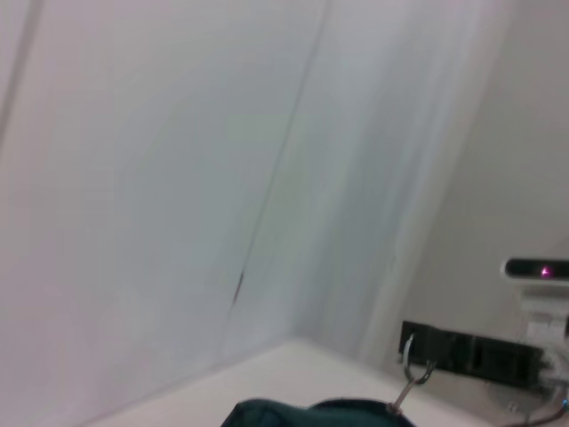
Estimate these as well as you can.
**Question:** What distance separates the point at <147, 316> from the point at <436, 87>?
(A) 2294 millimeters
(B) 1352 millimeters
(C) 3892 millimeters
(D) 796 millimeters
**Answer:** D

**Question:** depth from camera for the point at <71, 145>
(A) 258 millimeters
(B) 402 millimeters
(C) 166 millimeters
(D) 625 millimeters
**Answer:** B

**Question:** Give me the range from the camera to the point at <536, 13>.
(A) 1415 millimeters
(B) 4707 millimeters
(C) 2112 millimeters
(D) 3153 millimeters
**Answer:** A

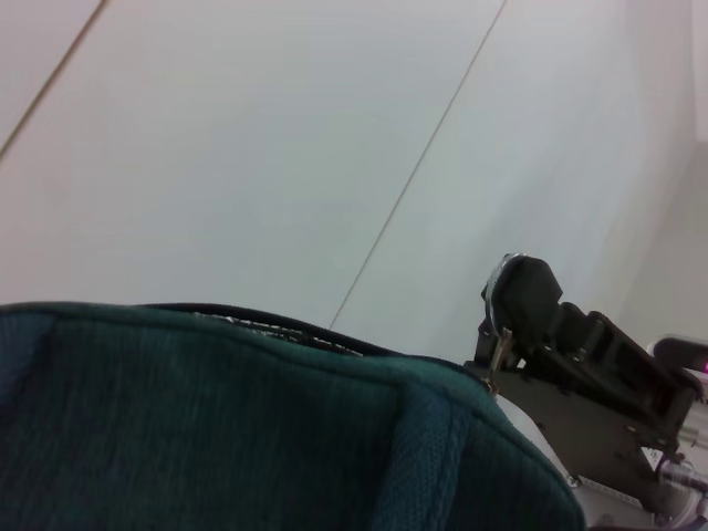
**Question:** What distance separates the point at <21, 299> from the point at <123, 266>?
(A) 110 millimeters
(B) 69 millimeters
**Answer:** B

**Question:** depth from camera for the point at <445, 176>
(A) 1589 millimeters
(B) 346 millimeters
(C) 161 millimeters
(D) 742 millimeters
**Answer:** D

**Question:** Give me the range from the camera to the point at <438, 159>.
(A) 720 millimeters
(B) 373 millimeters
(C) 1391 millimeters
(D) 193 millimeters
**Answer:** A

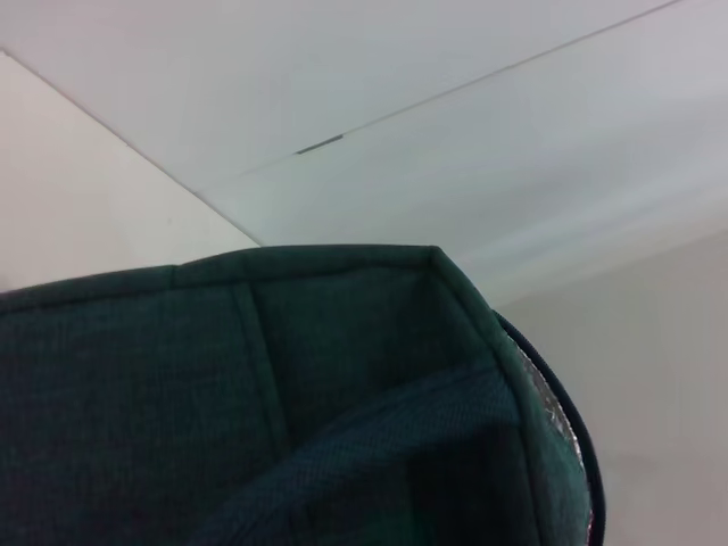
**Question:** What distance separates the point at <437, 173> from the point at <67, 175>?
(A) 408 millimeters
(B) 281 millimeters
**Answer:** A

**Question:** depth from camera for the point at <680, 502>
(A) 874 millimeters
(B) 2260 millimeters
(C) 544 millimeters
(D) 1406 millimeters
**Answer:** D

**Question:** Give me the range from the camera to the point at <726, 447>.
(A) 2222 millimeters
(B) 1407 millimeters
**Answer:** B

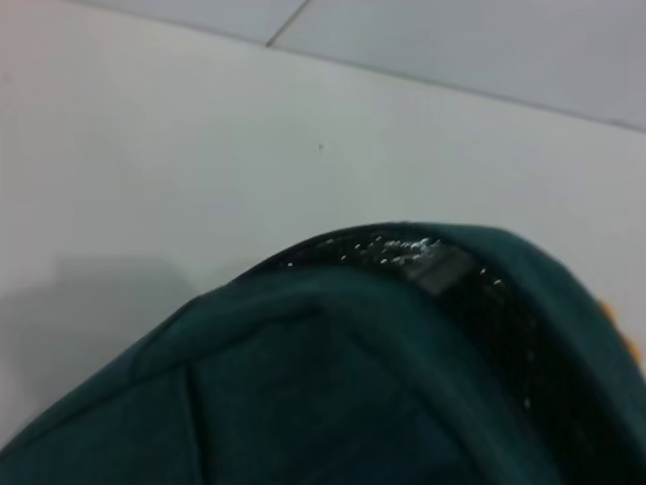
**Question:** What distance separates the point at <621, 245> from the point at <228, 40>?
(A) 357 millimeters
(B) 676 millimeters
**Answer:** A

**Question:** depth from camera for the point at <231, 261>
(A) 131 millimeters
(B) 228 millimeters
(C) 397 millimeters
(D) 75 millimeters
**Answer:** C

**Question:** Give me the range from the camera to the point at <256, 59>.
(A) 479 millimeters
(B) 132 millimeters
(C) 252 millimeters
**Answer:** A

